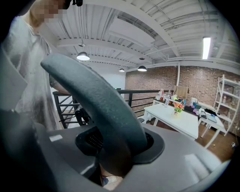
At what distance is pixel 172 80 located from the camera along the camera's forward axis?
2492mm

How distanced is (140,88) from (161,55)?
3080 mm

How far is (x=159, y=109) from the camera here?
0.816 meters

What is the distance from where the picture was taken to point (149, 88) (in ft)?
13.089

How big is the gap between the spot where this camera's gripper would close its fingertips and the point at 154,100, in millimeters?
1668

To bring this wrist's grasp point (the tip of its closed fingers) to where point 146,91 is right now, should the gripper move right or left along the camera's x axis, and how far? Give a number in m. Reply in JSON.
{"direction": "right", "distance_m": 0.640}

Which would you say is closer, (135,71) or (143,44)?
(143,44)

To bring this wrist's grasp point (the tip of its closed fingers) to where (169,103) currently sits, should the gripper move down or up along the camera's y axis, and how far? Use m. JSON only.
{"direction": "down", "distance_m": 0.144}

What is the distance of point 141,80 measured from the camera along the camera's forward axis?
4.648 metres

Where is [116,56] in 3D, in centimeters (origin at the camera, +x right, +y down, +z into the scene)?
(-29.5, -278.6, 371.4)

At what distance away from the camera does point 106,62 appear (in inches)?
202.88

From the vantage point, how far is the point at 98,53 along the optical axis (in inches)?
123.02

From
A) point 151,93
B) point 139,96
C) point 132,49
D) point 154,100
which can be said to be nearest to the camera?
point 154,100

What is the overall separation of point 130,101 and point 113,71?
216.11 inches

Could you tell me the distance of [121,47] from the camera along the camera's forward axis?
2279 millimetres

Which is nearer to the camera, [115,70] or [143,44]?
[143,44]

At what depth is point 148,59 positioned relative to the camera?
314.0 centimetres

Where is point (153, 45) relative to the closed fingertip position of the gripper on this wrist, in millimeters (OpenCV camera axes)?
(1287, -1964, 1517)

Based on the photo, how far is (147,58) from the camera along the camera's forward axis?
10.220ft

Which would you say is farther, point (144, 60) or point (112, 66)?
point (112, 66)

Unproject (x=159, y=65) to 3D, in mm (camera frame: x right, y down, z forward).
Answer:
(2515, -1844, 2961)

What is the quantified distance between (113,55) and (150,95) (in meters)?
3.906

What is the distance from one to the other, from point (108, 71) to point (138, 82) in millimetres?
3279

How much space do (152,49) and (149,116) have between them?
2867 mm

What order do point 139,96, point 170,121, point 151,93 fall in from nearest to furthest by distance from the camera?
point 170,121, point 151,93, point 139,96

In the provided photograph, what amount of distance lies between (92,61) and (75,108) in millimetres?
5108

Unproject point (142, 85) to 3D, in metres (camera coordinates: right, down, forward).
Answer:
(1.855, -0.767, 4.610)
